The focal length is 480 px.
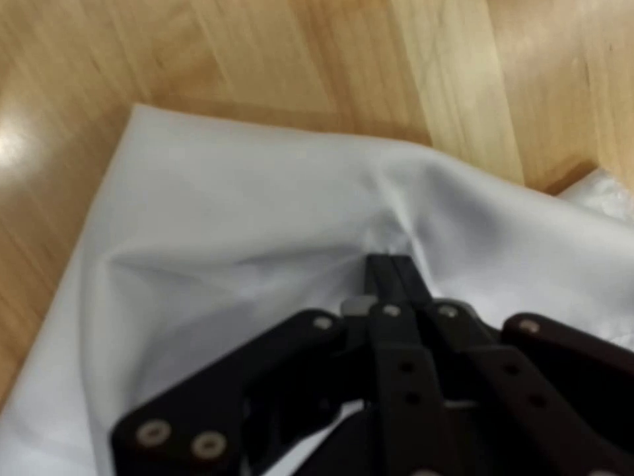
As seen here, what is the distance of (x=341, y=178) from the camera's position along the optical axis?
0.491ft

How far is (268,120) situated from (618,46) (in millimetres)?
111

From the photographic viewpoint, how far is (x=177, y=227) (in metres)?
0.149

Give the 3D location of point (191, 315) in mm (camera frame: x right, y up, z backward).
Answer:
(-42, -26, -160)

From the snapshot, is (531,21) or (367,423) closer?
(367,423)

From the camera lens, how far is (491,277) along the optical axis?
16.3 cm

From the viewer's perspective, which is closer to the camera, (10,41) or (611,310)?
(10,41)

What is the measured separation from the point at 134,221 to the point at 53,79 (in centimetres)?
4.5

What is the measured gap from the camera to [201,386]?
0.094 m

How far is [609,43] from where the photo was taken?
5.98 inches

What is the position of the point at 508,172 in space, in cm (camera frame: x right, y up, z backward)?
(6.4, 2.2, -16.3)

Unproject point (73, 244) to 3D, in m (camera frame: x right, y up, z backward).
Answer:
(-0.077, -0.002, -0.152)

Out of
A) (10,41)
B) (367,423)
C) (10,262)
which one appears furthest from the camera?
(10,262)

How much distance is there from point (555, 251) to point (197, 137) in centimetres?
12.0

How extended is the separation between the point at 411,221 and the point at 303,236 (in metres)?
0.035

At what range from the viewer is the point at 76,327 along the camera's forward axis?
0.154m

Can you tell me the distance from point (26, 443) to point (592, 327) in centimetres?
19.7

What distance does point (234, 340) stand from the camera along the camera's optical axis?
164 millimetres

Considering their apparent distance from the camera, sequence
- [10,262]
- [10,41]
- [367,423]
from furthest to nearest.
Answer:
[10,262]
[10,41]
[367,423]

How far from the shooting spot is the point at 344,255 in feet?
0.526

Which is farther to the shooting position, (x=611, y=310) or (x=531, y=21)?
(x=611, y=310)

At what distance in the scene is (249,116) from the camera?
145 millimetres
